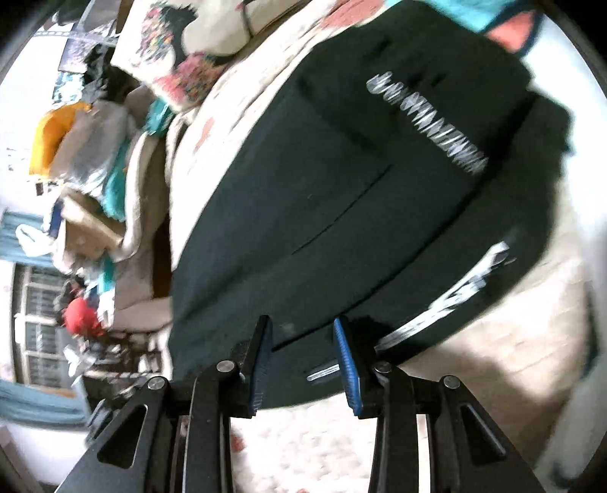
### How much extra distance from the camera does the surface at (315,197) have compared with the surface at (399,302)?
1) 0.130 metres
2) 0.031 metres
3) 0.050 metres
4) 0.081 metres
2

### What is the direct line distance between the surface at (420,141) and the surface at (315,197)?
1) 0.049 metres
2) 0.034 metres
3) 0.071 metres
4) 0.023 metres
3

### Tell me the distance from the viewpoint to the surface at (301,288).
1) 0.068 metres
2) 0.145 metres
2

